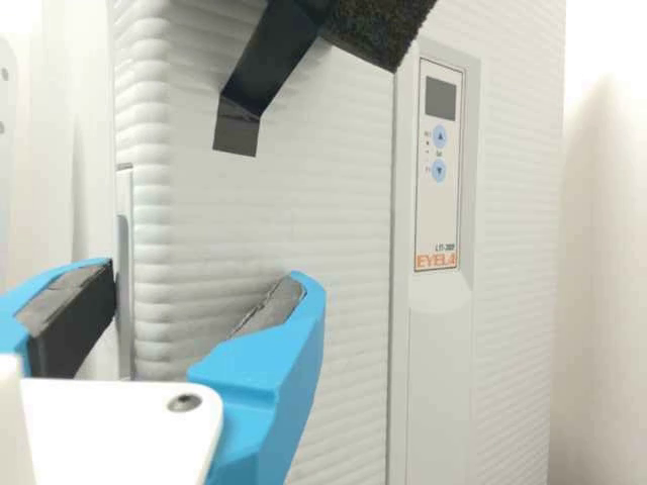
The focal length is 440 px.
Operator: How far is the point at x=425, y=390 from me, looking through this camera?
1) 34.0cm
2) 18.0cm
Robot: 2)
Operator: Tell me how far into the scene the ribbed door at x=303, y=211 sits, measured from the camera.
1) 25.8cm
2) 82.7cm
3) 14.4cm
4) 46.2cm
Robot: 3)
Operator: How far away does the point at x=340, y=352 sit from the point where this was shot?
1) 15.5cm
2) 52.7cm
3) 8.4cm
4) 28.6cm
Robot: 1)
